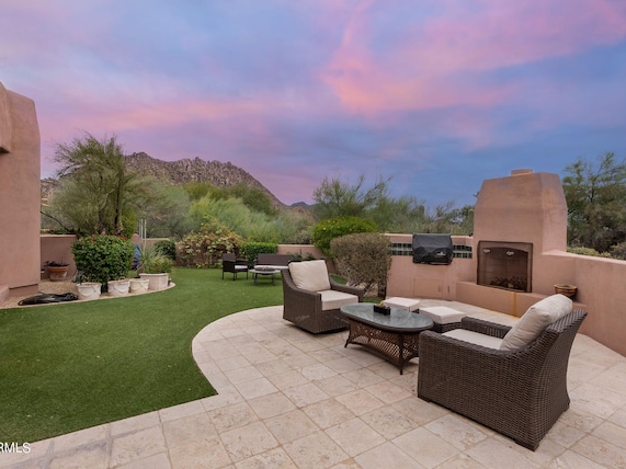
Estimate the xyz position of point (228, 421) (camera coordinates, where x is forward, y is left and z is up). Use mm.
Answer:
(2394, 654, -1441)

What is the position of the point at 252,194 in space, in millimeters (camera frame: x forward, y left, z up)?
(31788, 6205, 4069)

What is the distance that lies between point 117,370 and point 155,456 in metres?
1.59

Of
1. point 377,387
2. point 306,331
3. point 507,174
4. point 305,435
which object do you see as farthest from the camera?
point 507,174

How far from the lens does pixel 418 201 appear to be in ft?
53.7

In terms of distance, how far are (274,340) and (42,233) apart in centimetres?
979

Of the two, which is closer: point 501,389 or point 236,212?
point 501,389

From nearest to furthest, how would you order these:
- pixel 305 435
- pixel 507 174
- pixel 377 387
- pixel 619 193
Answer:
1. pixel 305 435
2. pixel 377 387
3. pixel 507 174
4. pixel 619 193

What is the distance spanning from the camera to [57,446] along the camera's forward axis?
2.04 meters

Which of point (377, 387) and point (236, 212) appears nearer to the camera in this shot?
point (377, 387)

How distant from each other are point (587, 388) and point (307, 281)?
11.1 ft

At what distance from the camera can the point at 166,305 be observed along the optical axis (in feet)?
19.7

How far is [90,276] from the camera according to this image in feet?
22.1

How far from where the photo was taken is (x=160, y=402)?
103 inches

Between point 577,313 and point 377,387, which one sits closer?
point 577,313

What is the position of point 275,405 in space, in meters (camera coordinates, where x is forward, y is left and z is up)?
(2.63, 0.32, -1.44)

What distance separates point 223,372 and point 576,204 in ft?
56.4

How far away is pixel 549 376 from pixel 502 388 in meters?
0.34

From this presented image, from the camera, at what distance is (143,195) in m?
9.73

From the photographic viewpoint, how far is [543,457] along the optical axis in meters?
2.10

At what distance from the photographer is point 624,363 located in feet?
12.6

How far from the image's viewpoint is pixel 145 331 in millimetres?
4444

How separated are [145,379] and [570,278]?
21.2ft
